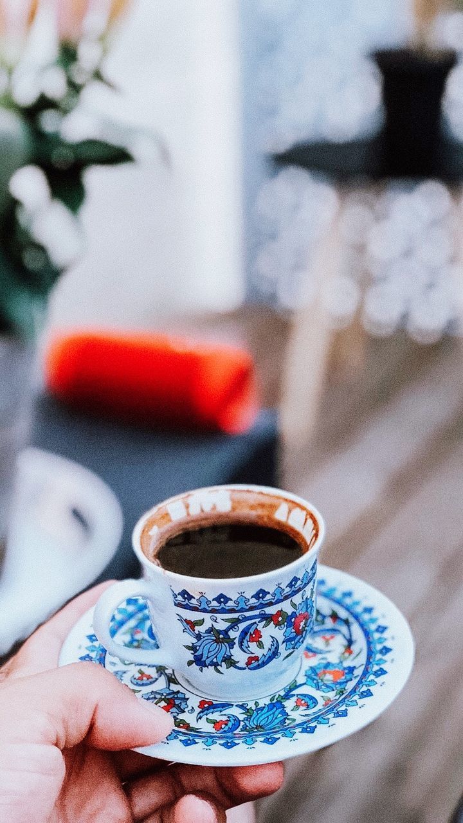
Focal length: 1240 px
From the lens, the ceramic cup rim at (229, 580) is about 41 cm away.
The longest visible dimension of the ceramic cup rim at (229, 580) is 7 cm.
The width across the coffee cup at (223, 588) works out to 7 cm.
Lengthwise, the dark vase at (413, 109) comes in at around 13 cm.
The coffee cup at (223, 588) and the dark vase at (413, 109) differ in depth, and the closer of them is the coffee cup.
